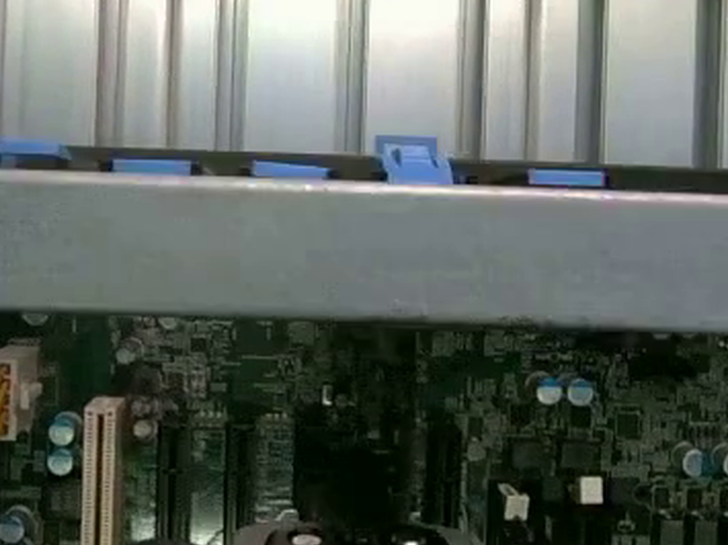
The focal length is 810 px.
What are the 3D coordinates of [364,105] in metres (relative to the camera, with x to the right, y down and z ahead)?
(0.000, -0.055, 0.263)

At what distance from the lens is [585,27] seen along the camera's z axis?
270 millimetres

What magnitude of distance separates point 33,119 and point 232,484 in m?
0.13

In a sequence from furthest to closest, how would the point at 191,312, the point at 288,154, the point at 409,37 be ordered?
the point at 409,37, the point at 288,154, the point at 191,312

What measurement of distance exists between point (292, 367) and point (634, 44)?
155 mm

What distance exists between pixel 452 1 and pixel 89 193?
7.81 inches

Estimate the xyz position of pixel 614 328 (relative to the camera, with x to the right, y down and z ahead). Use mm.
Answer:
(30, 7, 101)

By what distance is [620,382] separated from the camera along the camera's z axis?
0.26 m

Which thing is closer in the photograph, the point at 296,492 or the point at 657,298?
the point at 657,298

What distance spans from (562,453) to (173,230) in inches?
7.36

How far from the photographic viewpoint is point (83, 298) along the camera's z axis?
94mm

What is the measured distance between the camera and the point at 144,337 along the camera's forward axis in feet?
0.80

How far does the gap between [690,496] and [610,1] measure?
16.0 cm

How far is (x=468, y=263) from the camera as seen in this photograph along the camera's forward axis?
3.85 inches

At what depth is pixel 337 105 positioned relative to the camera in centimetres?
26.2

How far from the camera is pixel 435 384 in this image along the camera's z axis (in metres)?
0.25

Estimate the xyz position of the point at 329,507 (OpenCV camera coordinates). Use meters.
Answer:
(-0.011, 0.071, 0.248)

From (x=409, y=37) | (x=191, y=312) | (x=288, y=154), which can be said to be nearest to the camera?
(x=191, y=312)

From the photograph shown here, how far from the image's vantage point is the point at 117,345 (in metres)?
0.24

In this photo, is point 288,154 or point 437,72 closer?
point 288,154

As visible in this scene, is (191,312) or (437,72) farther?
(437,72)

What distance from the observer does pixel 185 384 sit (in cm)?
24.4

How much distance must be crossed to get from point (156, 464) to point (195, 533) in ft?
0.08
